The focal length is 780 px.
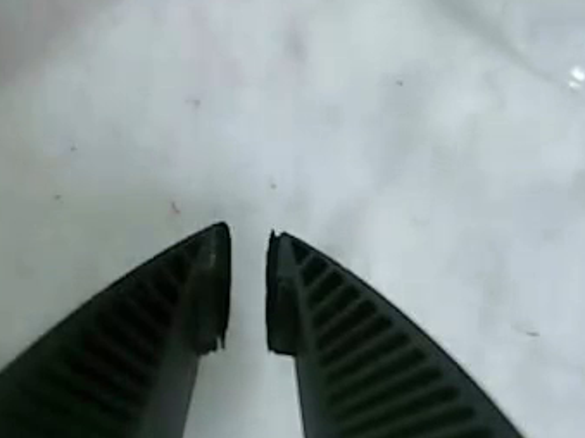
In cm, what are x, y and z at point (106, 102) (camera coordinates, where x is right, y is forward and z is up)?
(-3.5, 14.6, 2.2)

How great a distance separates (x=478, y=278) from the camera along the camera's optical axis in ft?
0.489

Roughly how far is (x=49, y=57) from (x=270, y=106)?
1.70 inches

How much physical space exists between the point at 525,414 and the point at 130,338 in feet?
0.259

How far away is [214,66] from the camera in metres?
0.147

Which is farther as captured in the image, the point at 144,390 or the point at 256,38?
the point at 256,38

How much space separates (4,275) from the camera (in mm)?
144

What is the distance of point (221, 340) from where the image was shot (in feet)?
0.428

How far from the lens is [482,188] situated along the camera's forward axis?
150 mm

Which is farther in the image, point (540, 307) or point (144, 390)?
point (540, 307)

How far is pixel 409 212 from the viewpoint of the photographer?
0.149 metres

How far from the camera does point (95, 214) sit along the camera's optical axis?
145mm

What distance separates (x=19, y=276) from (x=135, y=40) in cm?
4.9

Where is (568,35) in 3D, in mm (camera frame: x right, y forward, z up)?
(53, 151, 35)

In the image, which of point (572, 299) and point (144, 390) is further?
point (572, 299)

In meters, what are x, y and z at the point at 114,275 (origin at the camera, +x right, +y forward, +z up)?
(-0.033, 0.146, -0.010)

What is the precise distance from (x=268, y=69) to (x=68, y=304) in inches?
2.28

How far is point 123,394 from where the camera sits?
0.097 metres

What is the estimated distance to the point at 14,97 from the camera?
14.5 centimetres

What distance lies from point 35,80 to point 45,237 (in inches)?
1.18

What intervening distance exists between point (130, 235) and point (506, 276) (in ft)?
0.231
